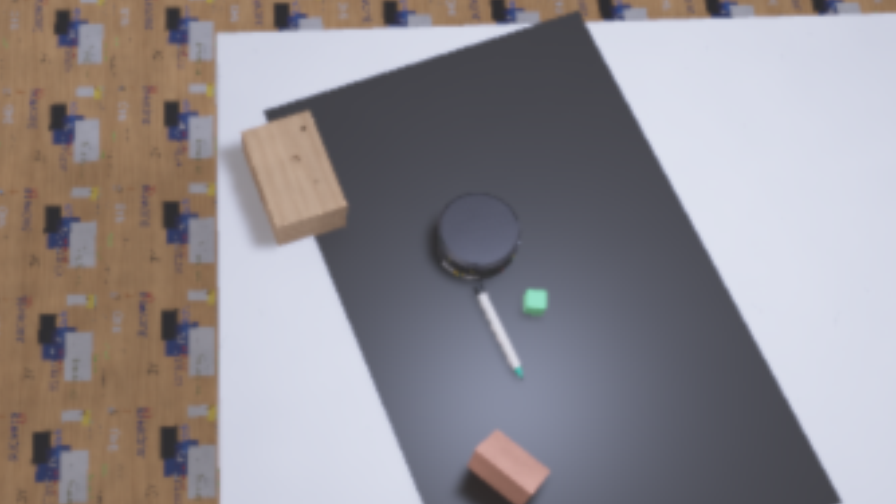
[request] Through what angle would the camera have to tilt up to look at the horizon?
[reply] approximately 65 degrees
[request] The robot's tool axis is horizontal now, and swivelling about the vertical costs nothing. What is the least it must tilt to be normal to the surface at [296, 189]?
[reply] approximately 90 degrees
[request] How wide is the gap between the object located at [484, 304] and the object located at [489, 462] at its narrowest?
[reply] approximately 6 cm
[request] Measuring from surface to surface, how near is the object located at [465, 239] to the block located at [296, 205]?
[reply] approximately 9 cm
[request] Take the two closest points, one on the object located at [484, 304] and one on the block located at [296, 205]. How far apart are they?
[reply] approximately 15 cm
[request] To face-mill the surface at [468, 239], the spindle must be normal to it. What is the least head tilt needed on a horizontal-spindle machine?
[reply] approximately 90 degrees
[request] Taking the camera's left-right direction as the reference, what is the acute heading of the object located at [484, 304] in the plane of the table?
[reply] approximately 66 degrees
